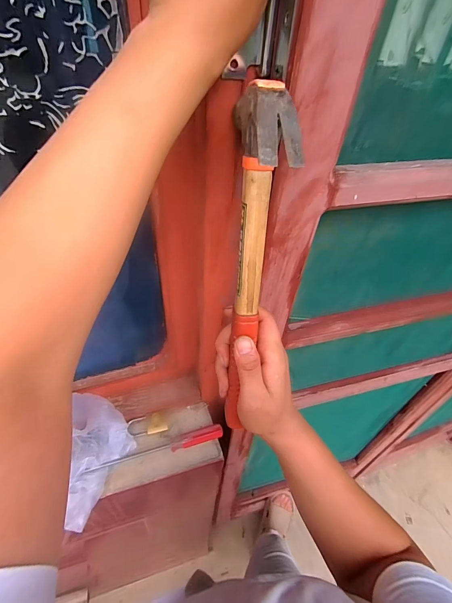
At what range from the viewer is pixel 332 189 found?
27.0 cm

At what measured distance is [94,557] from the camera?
115.9 cm

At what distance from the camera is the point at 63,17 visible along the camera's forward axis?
0.218 metres

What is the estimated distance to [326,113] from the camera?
0.222 m

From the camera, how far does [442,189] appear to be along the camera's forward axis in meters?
0.308

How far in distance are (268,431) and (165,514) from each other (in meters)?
1.268

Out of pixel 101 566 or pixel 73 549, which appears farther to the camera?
pixel 101 566

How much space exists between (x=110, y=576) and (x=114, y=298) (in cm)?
119.8

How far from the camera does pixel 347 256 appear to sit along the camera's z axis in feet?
1.236

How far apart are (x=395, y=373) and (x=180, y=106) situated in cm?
67.2

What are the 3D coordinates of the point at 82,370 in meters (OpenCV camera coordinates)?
(-0.255, 0.122, 0.552)

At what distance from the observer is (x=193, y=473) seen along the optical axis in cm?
130.9

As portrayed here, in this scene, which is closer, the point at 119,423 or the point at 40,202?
the point at 40,202

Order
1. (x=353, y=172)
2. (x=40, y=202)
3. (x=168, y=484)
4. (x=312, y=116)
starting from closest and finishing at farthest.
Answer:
(x=40, y=202) < (x=312, y=116) < (x=353, y=172) < (x=168, y=484)

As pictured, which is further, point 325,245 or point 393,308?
point 393,308

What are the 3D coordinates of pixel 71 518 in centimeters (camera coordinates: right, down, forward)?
(-21.0, 29.4, 42.1)

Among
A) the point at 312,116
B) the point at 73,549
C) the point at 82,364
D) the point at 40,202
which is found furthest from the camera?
the point at 73,549

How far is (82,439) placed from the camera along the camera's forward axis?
0.462 meters

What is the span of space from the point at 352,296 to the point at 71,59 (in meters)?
0.395

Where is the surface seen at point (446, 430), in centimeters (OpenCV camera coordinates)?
(114.6, 67.2, 161.1)

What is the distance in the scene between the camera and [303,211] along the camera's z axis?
0.277 metres

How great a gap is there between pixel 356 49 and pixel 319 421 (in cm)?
116.6

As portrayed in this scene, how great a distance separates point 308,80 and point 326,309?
0.953ft
